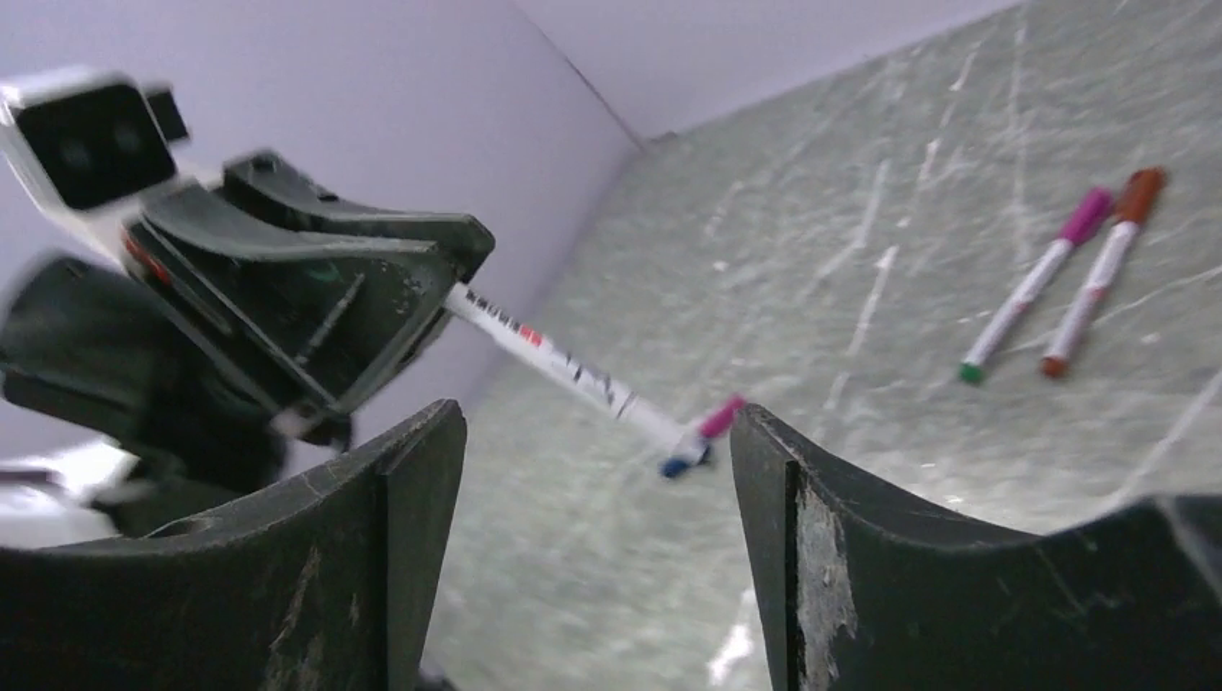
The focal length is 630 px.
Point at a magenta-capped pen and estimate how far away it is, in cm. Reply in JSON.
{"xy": [1093, 212], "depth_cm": 36.1}
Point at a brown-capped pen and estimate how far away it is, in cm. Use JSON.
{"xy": [1147, 180], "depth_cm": 34.8}
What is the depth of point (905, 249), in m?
0.46
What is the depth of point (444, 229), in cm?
19.8
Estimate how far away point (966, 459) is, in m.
0.33
